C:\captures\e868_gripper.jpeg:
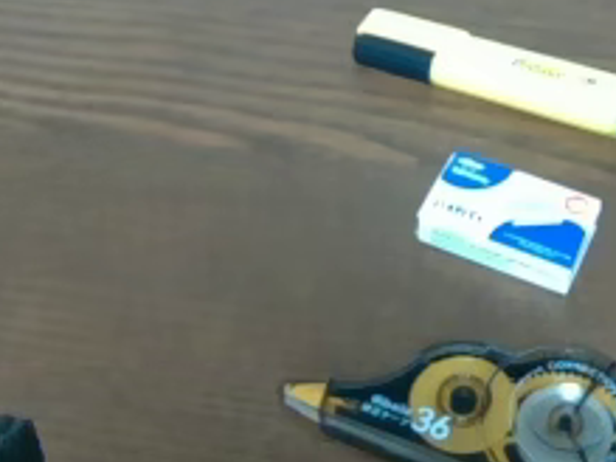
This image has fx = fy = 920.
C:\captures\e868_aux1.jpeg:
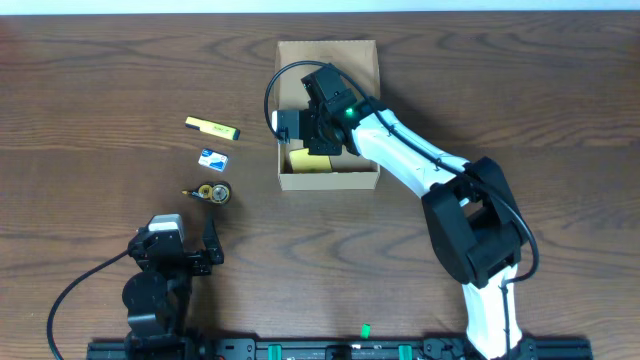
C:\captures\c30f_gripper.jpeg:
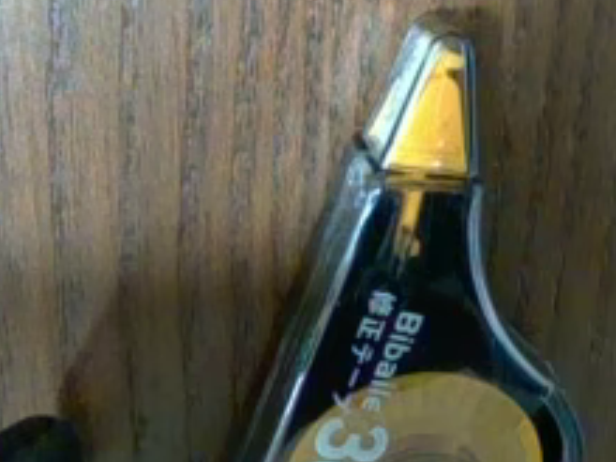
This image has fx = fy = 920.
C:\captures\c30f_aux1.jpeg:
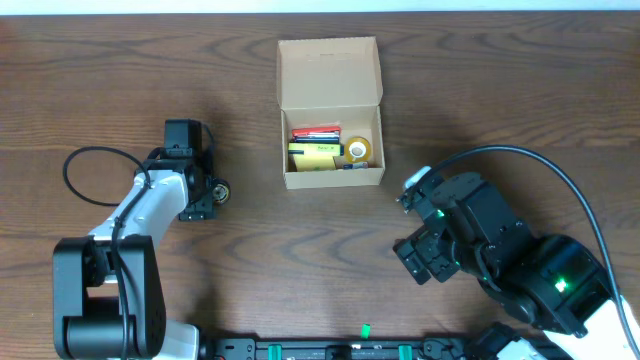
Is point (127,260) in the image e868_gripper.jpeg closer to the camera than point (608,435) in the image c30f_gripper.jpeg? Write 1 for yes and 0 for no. 0
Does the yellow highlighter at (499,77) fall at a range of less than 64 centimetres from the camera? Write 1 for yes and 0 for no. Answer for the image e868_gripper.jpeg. 1
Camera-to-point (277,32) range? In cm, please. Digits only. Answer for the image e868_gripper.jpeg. 37.8
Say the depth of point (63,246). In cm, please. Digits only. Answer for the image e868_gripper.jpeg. 30.9
